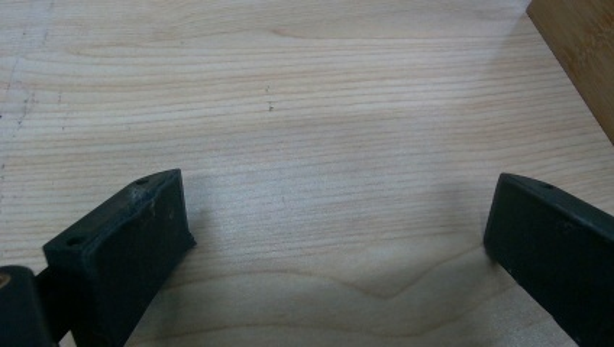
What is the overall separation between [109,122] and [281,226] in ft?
0.257

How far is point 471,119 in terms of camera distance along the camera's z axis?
0.407ft

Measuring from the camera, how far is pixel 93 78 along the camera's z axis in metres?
0.127

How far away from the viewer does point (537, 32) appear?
0.146m

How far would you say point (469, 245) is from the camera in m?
0.092

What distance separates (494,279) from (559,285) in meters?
0.020

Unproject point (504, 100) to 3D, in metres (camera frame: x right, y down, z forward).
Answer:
(0.082, -0.030, 0.129)

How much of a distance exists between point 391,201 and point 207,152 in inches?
2.68

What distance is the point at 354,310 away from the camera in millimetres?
95

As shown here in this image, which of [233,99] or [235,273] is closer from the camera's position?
[235,273]

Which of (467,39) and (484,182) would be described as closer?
(484,182)

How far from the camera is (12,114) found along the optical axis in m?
0.121

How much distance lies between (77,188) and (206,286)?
5.8cm

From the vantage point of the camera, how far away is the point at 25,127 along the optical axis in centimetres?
11.9

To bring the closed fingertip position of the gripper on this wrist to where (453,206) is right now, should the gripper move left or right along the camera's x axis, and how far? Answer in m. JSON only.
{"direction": "right", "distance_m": 0.042}

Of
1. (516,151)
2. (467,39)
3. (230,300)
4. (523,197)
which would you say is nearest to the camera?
(523,197)

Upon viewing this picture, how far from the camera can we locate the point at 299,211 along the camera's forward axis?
4.19 inches

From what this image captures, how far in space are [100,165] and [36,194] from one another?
0.073 feet

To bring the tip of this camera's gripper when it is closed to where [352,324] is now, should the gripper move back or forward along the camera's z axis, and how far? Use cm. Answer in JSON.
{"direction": "back", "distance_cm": 2.0}

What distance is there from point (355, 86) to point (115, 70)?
9.9 centimetres

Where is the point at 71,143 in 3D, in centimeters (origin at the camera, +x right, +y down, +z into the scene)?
(-8.7, -1.1, 11.6)

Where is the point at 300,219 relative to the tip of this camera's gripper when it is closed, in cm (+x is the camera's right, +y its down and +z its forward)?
(-1.2, 0.8, -0.8)

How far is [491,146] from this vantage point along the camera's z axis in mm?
120

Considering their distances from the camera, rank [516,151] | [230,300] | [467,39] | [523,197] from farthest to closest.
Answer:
[467,39]
[516,151]
[230,300]
[523,197]

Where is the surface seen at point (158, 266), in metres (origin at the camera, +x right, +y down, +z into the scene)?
(-0.035, 0.022, 0.073)

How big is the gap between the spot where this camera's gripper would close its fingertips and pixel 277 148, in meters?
0.027

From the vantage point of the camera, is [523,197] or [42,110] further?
[42,110]
